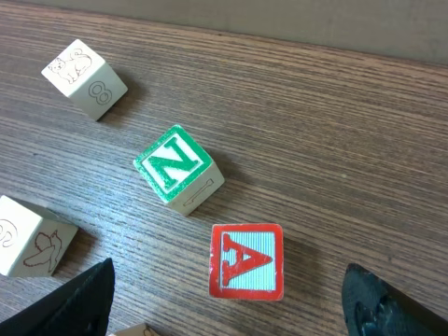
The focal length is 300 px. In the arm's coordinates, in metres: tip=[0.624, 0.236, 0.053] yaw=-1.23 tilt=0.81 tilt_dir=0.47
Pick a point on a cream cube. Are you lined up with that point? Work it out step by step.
Cream cube: pixel (21, 237)
Going straight down, the gripper lands at: (237, 280)
Offset right in the image ≈ -0.103 m
Offset up in the image ≈ 0.017 m
Image right, in the arm's axes = (cos(yaw), sin(yaw)) = (cos(-1.23), sin(-1.23)) = (0.334, -0.942)
Image up, in the arm's axes = (-sin(yaw), cos(yaw)) = (0.942, 0.334)
Move = offset right × image right + offset up × image up = -0.103 × (0.334, -0.942) + 0.017 × (0.942, 0.334) = (-0.018, 0.103) m
Goal = tip + move = (0.624, 0.236) + (-0.018, 0.103) = (0.606, 0.339) m
Length of the move = √((-0.018)² + 0.103²) = 0.105 m
Lined up (within 0.02 m)? 0.105 ≥ 0.02, so no
